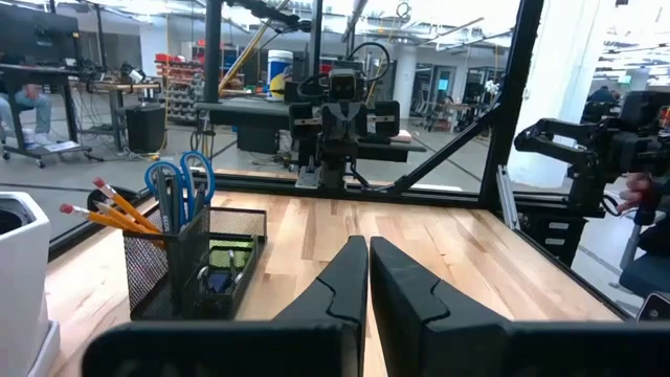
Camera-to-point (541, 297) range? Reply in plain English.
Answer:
Roughly 0.46 m from the viewpoint.
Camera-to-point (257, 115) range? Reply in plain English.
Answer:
Roughly 1.14 m from the viewpoint.
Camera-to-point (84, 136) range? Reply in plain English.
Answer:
Roughly 4.06 m from the viewpoint.
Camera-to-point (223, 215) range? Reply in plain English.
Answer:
Roughly 0.52 m from the viewpoint.
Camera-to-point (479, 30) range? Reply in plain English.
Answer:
Roughly 3.99 m from the viewpoint.
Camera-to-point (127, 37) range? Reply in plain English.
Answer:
Roughly 4.09 m from the viewpoint.
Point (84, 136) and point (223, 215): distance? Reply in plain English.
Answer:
Roughly 4.63 m.
